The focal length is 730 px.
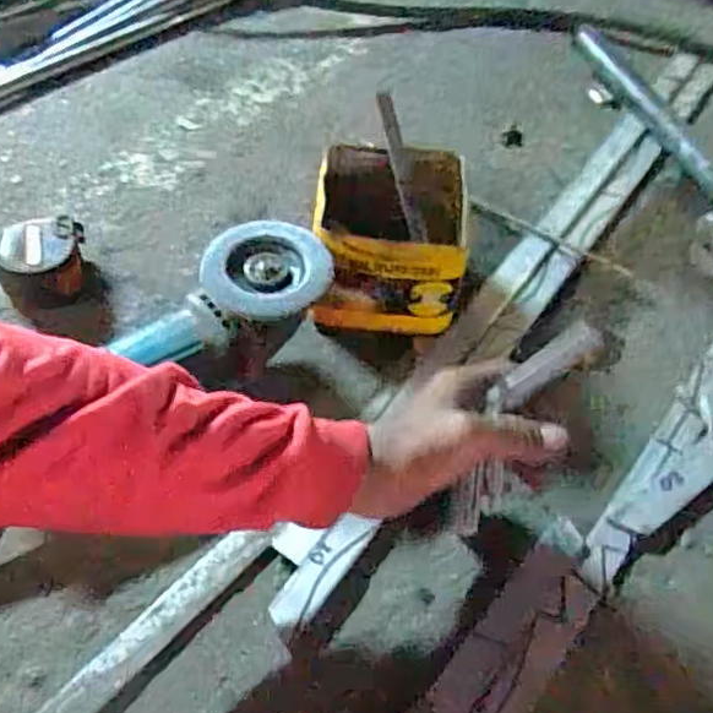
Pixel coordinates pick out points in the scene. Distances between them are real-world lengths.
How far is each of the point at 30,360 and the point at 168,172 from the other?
0.425 m

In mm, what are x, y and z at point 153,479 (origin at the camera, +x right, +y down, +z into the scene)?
(-104, 63, 359)

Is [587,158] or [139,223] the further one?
[587,158]

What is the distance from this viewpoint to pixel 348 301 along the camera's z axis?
571mm

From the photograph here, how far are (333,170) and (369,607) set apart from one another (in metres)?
0.345

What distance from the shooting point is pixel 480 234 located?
26.64 inches

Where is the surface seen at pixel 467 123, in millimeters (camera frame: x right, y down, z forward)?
(106, -230, 789)

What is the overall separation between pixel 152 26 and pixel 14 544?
682mm

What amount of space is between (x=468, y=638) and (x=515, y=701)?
0.143 feet

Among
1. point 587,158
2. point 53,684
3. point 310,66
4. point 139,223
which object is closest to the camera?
point 53,684

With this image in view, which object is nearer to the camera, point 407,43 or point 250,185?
point 250,185

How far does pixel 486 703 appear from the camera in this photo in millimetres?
420

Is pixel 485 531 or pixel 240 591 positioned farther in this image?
pixel 485 531

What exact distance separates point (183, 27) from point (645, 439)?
2.339 feet

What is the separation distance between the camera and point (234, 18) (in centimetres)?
90.2

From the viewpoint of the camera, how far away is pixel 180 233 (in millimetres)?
650

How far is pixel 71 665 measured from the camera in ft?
1.339

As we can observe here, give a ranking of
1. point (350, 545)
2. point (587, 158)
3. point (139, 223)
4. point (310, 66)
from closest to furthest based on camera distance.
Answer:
point (350, 545) → point (139, 223) → point (587, 158) → point (310, 66)

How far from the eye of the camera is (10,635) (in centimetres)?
41.9

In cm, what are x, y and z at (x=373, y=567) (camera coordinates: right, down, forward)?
(1.0, 13.9, 47.0)

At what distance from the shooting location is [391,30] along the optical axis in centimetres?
87.4

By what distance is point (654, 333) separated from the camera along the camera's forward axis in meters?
0.615

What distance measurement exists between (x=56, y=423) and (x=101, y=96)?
1.903 ft
